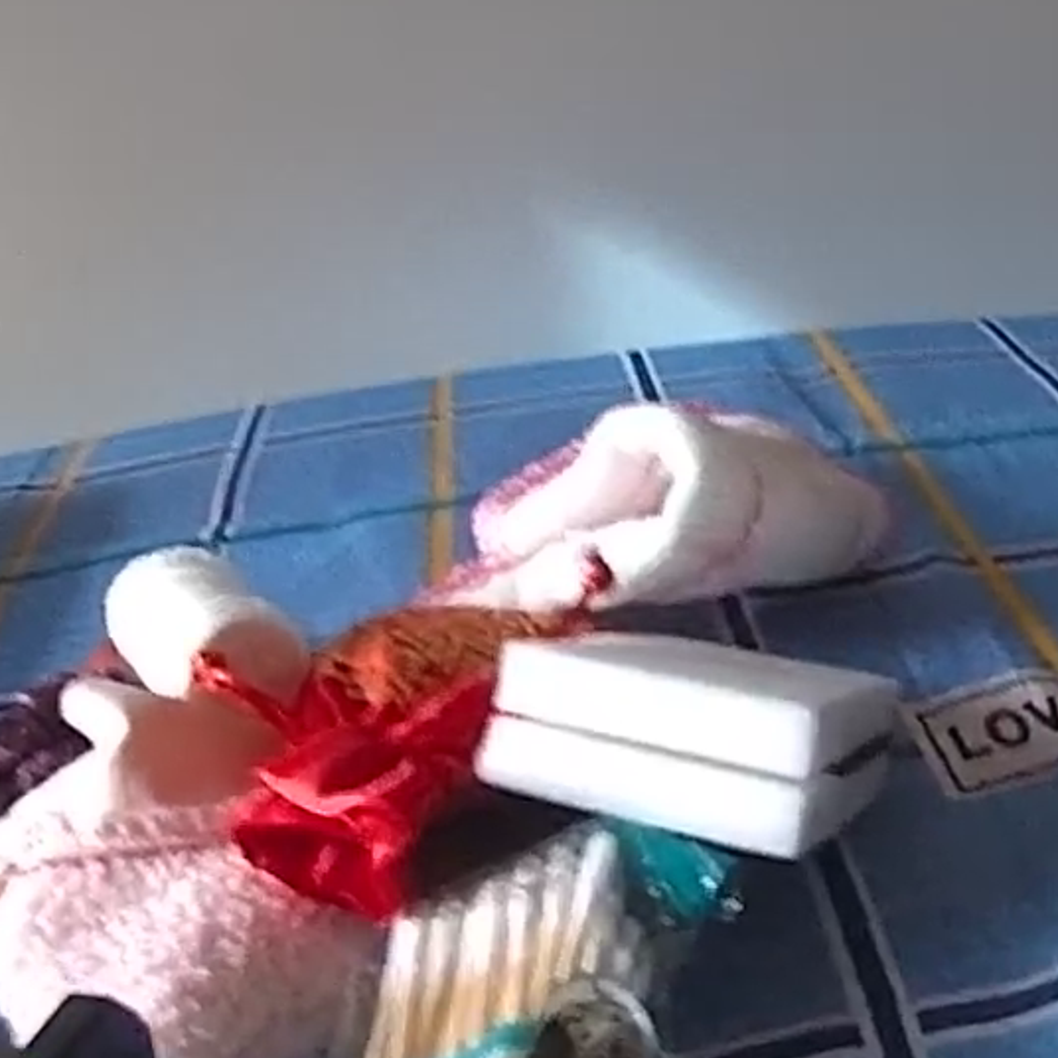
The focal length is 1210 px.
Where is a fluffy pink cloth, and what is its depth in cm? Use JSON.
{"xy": [139, 893], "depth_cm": 20.7}
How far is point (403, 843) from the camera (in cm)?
19.3
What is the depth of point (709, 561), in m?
0.27
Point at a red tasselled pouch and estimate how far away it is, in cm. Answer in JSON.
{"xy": [366, 784], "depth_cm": 20.5}
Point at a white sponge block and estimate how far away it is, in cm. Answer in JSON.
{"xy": [691, 745], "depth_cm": 19.4}
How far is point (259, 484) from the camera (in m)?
0.42
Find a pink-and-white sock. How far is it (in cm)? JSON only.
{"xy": [691, 498], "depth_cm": 26.1}
